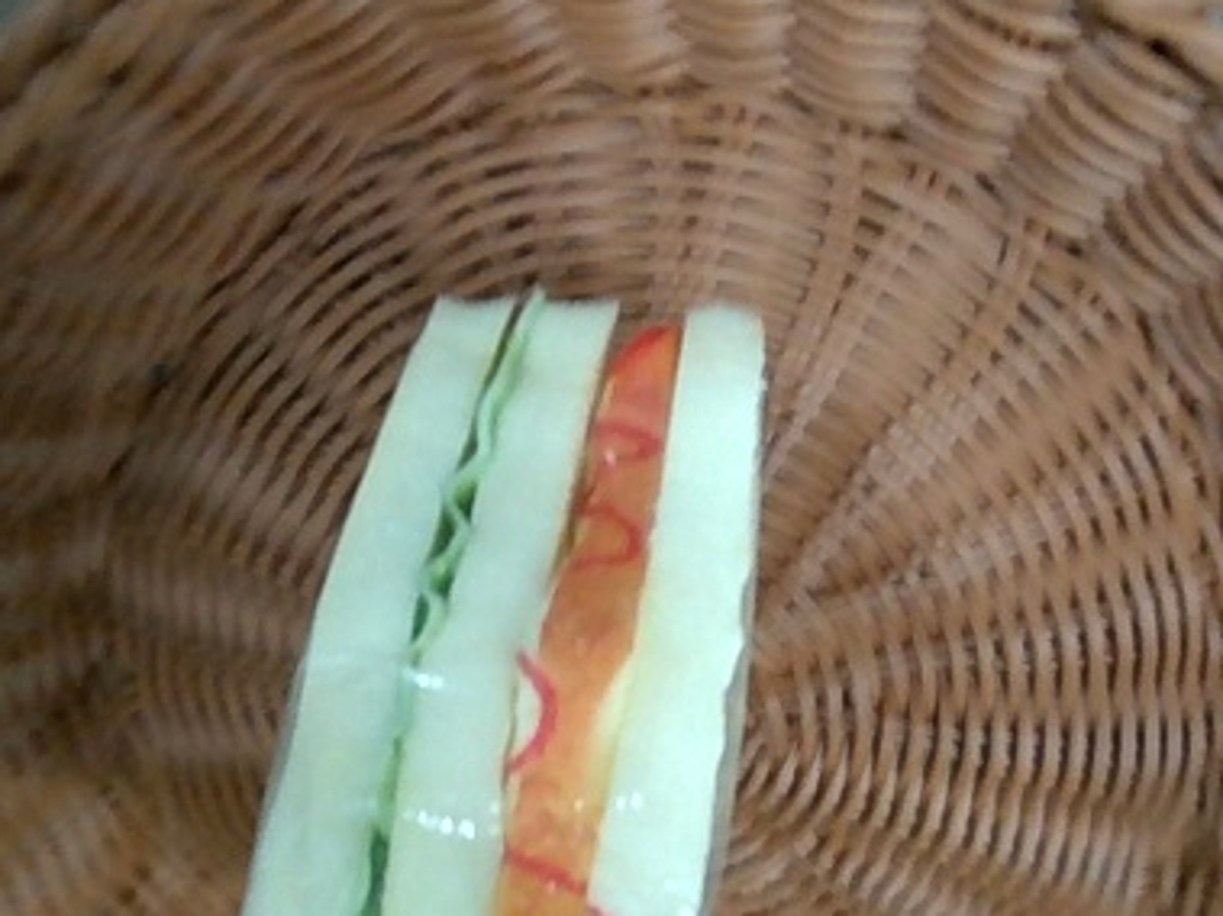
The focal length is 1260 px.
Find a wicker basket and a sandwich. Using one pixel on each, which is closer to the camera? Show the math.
Wicker basket: pixel (1189, 688), depth ≈ 22.3 cm
Sandwich: pixel (495, 807), depth ≈ 12.3 cm
Comparison: 12.3 < 22.3
Answer: sandwich
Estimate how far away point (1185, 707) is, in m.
0.225
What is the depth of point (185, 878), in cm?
24.1
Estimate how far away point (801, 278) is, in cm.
21.6
